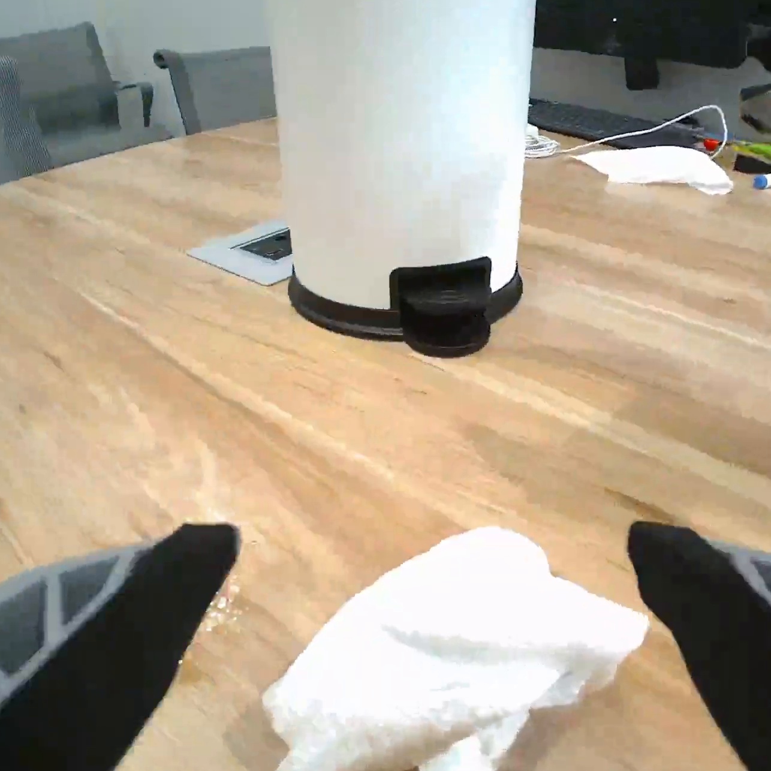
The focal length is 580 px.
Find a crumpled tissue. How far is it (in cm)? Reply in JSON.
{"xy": [448, 676], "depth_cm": 15.4}
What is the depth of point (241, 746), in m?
0.176
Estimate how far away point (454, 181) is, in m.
0.347
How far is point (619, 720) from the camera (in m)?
0.185
